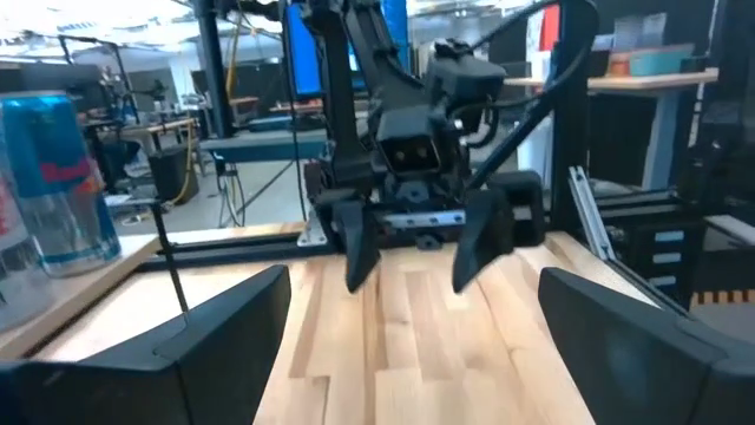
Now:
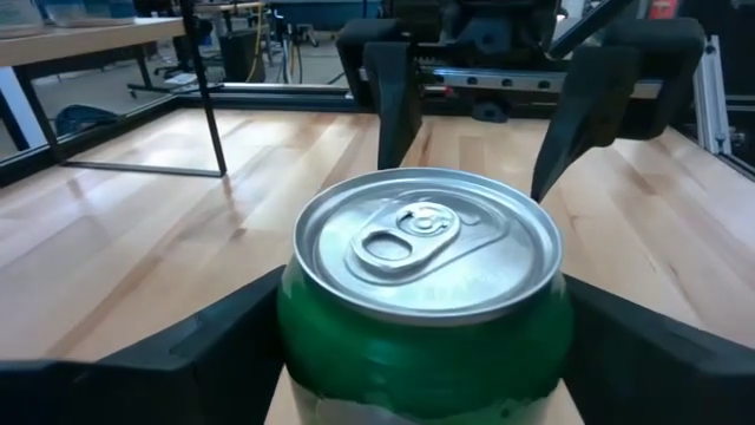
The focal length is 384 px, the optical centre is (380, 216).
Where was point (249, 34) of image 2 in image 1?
[179, 152]
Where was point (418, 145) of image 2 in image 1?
[371, 289]
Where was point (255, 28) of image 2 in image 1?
[185, 144]
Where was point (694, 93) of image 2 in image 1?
[578, 209]
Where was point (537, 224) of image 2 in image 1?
moved
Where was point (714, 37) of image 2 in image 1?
[579, 167]
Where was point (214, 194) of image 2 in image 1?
hidden
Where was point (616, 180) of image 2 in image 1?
[537, 301]
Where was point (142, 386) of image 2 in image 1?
on the gripper
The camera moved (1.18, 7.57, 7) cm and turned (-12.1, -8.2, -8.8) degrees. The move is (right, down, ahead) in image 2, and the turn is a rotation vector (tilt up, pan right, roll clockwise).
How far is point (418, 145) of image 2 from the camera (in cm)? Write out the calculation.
Same point in image 1: (371, 289)
Lens distortion: small
Without the rotation = (371, 289) rotated by (12.1, 8.2, 8.8) degrees = (421, 209)
Parallax in y = 209 - 145 = 64 px
Pixels from centre = 209 - 216 = -7 px
Depth = (focal length × move down - pixels from centre × move ahead) / parallax = (384 × 7.57 - (-7) × 7) / 64 = (2906.88 - (-49)) / 64 = 2955.88 / 64 = 46.2 cm
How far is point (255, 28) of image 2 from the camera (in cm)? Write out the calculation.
Same point in image 1: (185, 144)
Lens distortion: small
Without the rotation = (185, 144) rotated by (12.1, 8.2, 8.8) degrees = (258, 37)
Parallax in y = 37 - 28 = 9 px, too small to triangulate
Depth by eye ≈ 427.1 cm
